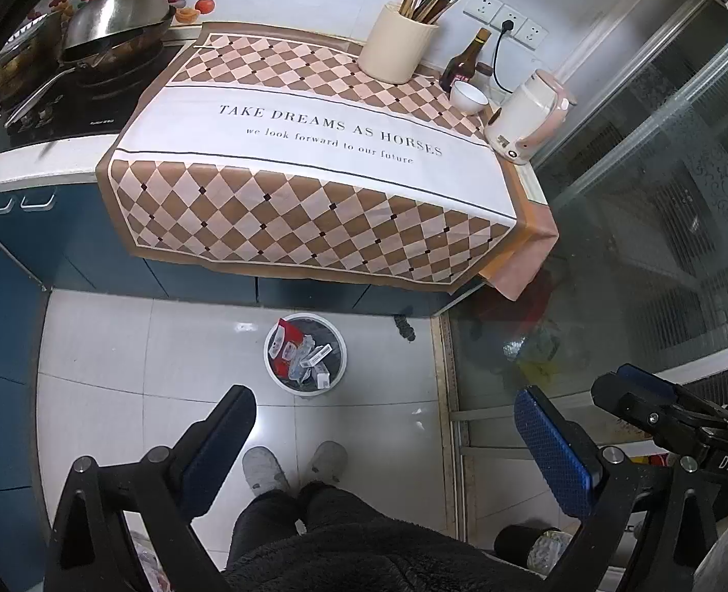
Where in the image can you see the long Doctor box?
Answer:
Can't see any long Doctor box.
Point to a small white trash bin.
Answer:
(340, 358)
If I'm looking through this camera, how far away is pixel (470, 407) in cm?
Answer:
Approx. 109.7 centimetres.
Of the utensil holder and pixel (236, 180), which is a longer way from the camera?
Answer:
The utensil holder.
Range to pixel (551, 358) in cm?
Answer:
Approx. 78.2 centimetres.
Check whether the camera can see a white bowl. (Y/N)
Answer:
Y.
